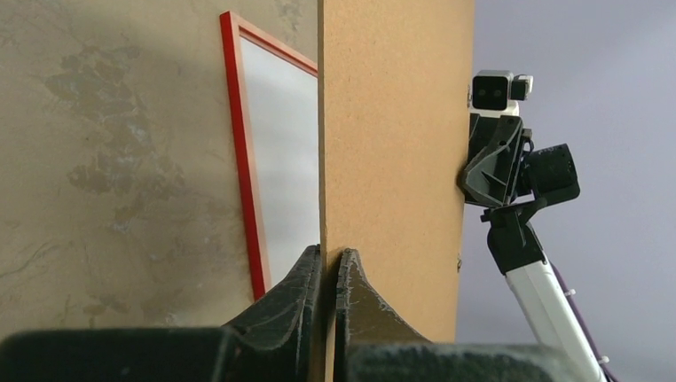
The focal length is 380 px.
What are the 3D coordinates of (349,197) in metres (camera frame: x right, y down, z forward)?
(0.004, 0.002, 0.149)

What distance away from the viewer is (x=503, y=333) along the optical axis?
78.0 cm

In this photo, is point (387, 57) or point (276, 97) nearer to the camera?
point (387, 57)

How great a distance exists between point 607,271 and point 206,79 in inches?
30.95

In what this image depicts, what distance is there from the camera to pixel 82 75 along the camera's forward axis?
36.5 cm

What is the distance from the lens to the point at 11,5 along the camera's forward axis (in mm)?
323

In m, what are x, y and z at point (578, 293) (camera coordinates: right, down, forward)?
(0.477, 0.204, 0.728)

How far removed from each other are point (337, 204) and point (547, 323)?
442 mm

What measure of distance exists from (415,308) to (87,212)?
0.30 metres

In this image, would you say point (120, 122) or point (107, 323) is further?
point (120, 122)

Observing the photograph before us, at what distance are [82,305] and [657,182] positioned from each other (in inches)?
35.46

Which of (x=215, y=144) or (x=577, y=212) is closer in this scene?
(x=215, y=144)

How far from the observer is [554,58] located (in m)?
0.78

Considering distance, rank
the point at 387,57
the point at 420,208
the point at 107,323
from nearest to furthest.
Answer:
the point at 387,57 → the point at 420,208 → the point at 107,323

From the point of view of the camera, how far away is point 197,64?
503 mm

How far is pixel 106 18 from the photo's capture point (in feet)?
1.30

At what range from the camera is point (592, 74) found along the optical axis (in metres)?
0.74

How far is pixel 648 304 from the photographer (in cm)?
67.7

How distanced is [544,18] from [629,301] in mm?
600

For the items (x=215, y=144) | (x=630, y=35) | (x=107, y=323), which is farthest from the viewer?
(x=630, y=35)

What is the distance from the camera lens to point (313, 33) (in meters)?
0.83

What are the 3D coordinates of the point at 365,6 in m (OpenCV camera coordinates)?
(0.012, -0.076, 0.156)

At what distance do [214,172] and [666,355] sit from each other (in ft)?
2.76
